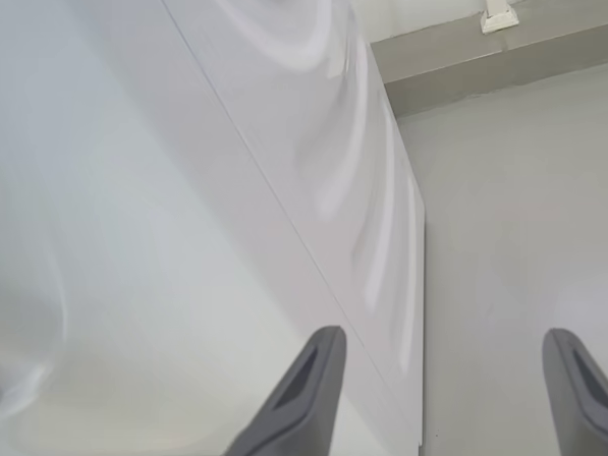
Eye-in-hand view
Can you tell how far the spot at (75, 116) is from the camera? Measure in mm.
229 millimeters.
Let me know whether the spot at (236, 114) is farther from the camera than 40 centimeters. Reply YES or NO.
NO.
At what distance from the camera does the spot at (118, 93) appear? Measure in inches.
8.6 inches.
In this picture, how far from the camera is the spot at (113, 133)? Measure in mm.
230 millimeters.
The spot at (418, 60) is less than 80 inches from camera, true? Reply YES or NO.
YES.
